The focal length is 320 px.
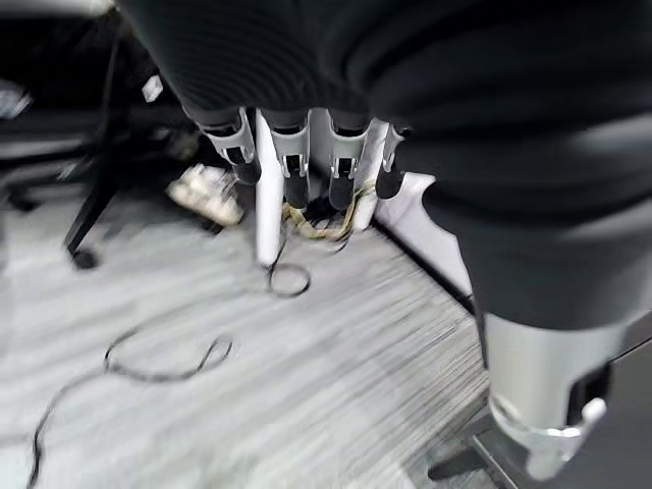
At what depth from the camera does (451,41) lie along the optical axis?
1.87 inches

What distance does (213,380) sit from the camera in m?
0.68

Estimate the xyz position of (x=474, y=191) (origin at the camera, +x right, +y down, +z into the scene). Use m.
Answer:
(0.028, -0.014, 0.063)

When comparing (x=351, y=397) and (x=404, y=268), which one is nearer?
(x=351, y=397)

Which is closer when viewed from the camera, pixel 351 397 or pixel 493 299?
pixel 493 299

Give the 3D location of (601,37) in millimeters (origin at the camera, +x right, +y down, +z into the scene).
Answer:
(34, -28, 40)

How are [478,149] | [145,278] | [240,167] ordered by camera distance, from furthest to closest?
[145,278] → [240,167] → [478,149]

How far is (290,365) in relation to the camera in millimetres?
740

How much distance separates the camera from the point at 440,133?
0.200 feet

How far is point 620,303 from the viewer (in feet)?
0.20

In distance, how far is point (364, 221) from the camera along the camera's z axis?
111.5 cm

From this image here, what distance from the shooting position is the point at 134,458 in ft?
1.83

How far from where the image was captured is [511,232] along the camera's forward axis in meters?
0.06

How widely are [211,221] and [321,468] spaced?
75.3 centimetres

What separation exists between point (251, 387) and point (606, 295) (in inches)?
28.03

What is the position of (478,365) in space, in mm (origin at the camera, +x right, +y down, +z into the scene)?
(393, 273, 859)

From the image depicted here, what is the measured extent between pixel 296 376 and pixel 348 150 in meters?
0.66

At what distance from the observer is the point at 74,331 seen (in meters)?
0.69

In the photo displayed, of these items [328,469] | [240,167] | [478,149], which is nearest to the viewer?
[478,149]

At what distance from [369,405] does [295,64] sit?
2.440 feet

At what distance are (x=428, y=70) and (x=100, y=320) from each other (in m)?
0.87

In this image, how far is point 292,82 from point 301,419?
2.276 ft

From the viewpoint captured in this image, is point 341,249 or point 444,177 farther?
point 341,249
